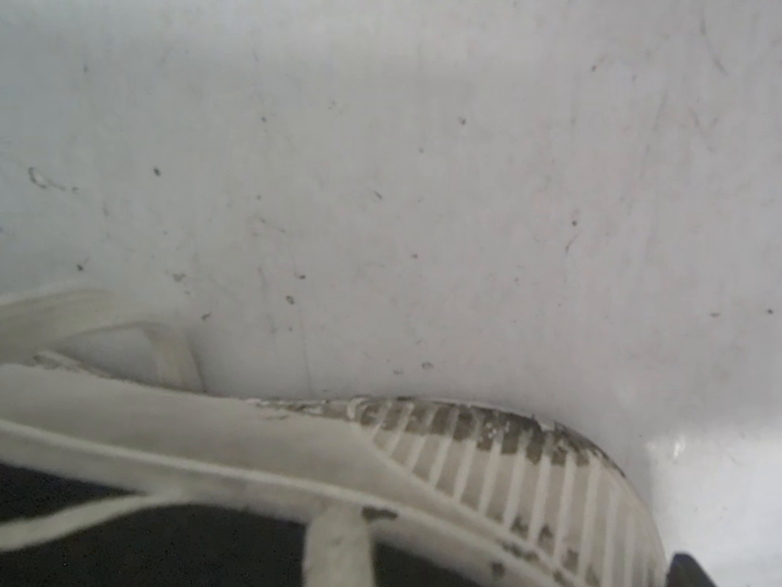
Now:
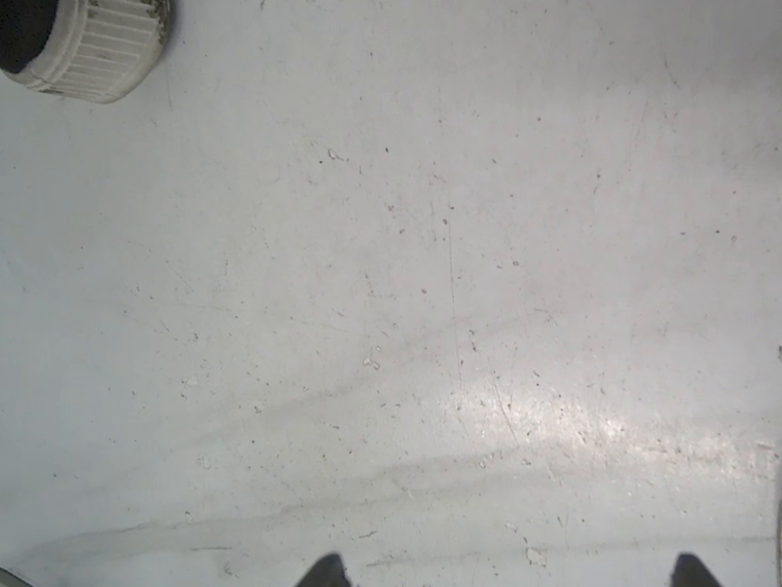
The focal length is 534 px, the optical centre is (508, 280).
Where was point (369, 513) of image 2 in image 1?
out of view
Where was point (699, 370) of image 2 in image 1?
[727, 509]
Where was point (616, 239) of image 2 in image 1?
[603, 326]
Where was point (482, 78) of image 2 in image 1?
[346, 38]
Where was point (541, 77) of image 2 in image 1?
[466, 40]
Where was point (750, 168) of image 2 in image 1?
out of view
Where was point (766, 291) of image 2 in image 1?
out of view
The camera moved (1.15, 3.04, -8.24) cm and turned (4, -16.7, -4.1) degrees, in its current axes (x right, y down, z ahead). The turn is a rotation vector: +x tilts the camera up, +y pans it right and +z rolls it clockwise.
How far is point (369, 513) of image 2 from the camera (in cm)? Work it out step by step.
Same point in image 1: out of view, so can't triangulate
Depth by eye ≈ 25.5 cm
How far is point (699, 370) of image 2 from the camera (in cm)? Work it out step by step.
Same point in image 1: (727, 509)
Lens distortion: small, but non-square pixels can throw off triangulation
Depth by eye ≈ 17.6 cm
